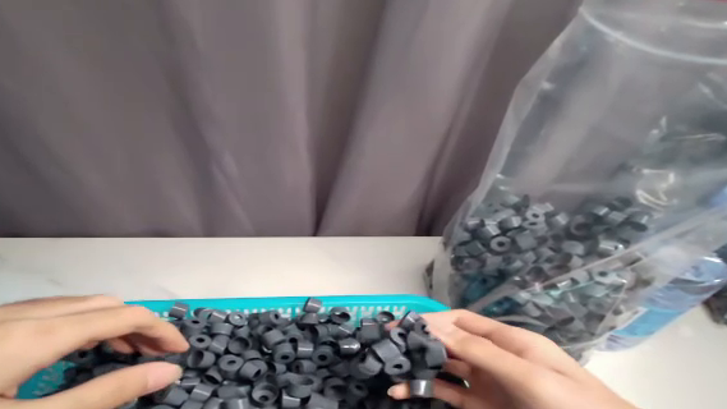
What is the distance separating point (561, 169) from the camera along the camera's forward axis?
42.9cm

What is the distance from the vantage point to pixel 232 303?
0.923 feet

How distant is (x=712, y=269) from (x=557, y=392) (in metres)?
0.242

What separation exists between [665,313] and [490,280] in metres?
0.151

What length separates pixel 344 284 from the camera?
1.267 ft

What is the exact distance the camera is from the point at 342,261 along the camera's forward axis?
0.419 m

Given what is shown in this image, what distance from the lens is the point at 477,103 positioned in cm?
42.2

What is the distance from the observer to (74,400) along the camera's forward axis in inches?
5.01

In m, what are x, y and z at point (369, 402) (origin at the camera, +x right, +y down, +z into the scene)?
(0.004, 0.160, 0.225)

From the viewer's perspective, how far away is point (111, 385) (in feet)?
0.450

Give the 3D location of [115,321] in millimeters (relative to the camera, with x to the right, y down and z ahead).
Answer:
(-105, 64, 156)

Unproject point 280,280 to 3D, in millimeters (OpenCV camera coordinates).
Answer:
(-83, 100, 389)

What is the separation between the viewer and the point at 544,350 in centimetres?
19.4

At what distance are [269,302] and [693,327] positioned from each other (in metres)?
0.423

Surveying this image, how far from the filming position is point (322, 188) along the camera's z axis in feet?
1.379

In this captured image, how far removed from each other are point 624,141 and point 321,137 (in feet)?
0.952

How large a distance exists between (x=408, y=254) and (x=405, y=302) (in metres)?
0.136
